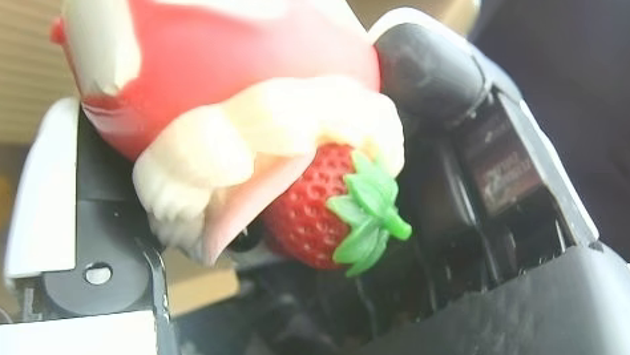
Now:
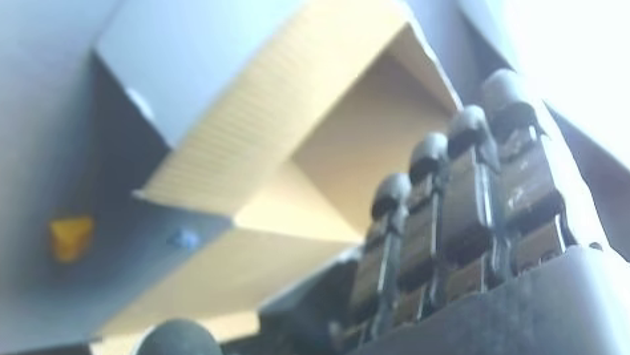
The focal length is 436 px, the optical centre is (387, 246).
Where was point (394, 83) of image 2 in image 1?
out of view
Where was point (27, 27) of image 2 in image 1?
out of view
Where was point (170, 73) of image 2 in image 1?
out of view
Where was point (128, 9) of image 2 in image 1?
out of view
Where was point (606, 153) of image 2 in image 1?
out of view
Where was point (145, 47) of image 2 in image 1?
out of view
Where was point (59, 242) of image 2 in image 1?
out of view
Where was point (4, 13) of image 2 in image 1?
out of view
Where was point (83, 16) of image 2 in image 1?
out of view
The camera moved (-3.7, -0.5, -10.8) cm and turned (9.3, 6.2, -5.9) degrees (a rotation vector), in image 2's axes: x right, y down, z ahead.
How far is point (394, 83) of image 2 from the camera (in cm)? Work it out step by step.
Same point in image 1: out of view, so can't triangulate
Depth by eye ≈ 40.7 cm
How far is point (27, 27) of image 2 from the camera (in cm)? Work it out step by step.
Same point in image 1: out of view, so can't triangulate
Depth by eye ≈ 25.2 cm
